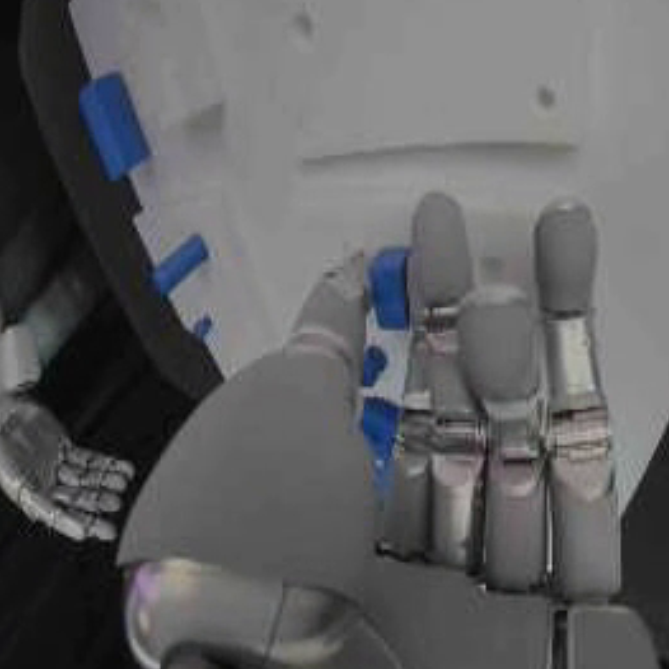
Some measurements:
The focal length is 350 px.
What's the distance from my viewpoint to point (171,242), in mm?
263 millimeters.
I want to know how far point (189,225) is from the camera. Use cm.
22.8 centimeters.
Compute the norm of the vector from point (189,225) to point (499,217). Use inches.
7.8 inches.
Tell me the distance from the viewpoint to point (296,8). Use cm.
10.9 centimeters.
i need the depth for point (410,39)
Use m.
0.091 meters.
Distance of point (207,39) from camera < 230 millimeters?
Yes.
